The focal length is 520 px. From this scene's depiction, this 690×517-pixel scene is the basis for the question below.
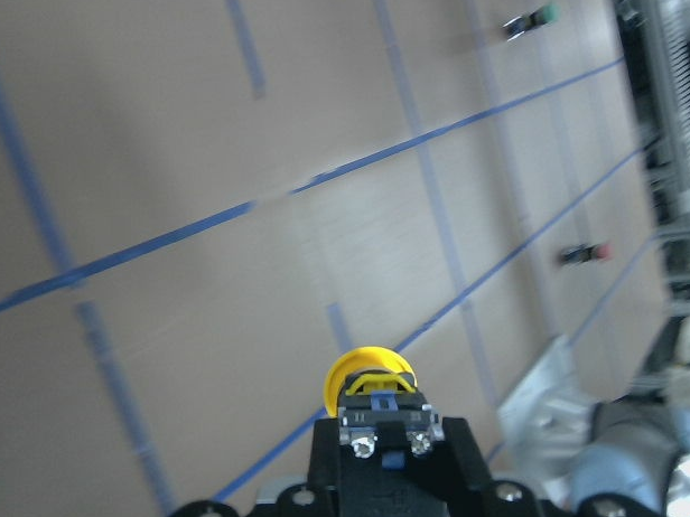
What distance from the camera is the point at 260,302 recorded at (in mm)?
533

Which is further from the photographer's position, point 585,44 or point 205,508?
point 585,44

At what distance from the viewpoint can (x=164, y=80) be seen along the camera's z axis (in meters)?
0.483

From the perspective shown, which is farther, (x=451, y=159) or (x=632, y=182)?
(x=632, y=182)

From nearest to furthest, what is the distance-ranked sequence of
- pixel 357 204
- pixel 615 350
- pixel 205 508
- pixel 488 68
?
1. pixel 205 508
2. pixel 357 204
3. pixel 488 68
4. pixel 615 350

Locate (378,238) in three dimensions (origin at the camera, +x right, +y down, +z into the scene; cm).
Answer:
(4.2, -2.5, 66.6)

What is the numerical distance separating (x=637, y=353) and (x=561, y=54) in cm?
75.5

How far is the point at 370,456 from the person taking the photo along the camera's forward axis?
13.8 cm

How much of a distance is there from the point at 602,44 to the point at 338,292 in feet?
3.586

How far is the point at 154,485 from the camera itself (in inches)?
17.34

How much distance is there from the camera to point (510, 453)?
2.726 feet

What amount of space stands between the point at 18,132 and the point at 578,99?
3.650 feet

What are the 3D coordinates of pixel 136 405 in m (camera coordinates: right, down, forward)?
(-0.176, 0.124, 0.437)

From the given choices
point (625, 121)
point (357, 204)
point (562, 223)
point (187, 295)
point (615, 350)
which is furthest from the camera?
point (625, 121)

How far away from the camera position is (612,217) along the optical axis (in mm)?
1250

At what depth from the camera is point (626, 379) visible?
122.7 cm

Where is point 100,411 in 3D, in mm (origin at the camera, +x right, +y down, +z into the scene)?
(-197, 123, 417)

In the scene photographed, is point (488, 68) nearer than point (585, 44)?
Yes

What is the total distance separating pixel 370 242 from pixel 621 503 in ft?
1.827

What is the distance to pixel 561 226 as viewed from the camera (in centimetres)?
105.0

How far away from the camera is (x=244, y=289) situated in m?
0.521

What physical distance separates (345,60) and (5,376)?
50.0 centimetres

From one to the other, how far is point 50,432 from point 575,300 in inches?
38.13
